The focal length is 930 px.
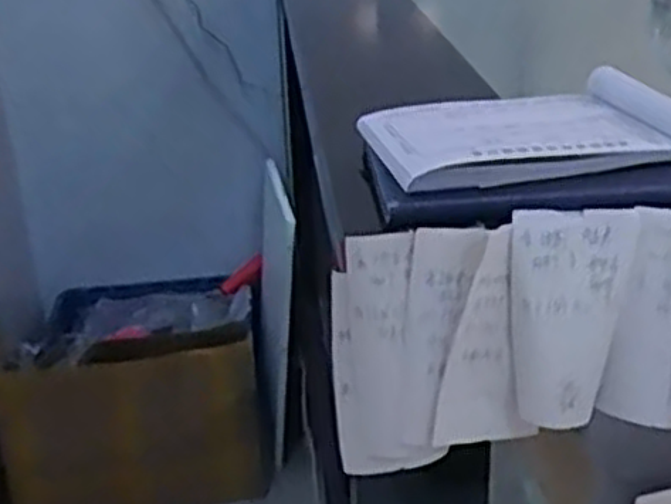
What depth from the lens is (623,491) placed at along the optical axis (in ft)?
2.183

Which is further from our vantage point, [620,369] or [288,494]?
[288,494]

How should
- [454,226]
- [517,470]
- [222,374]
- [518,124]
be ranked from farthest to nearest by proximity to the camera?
[222,374], [517,470], [518,124], [454,226]

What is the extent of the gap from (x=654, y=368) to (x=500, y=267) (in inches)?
4.65

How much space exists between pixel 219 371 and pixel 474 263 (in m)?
1.411

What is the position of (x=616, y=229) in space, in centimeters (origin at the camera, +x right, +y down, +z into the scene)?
(16.4, -1.3, 53.4)

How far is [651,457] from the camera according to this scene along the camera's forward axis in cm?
66.3

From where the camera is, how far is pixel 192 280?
228.3cm

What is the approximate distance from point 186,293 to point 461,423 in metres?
1.720

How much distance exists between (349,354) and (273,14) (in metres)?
1.733

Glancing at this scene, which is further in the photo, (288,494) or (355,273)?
(288,494)

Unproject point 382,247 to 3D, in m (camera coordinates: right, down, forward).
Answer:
(0.027, -0.003, 0.528)

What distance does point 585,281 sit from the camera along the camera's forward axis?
1.755ft

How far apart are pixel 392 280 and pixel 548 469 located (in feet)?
1.140

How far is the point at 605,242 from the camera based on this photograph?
0.533m

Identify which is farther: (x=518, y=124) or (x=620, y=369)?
(x=518, y=124)

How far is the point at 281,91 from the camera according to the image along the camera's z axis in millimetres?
2222

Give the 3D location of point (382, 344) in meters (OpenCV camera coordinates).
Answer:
(0.028, 0.054, 0.548)

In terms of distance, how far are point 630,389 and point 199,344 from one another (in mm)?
1428

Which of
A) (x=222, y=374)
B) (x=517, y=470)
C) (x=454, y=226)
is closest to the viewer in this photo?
(x=454, y=226)

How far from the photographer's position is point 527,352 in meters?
0.546

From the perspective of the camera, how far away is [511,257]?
0.530 m

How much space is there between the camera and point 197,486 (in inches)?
78.51
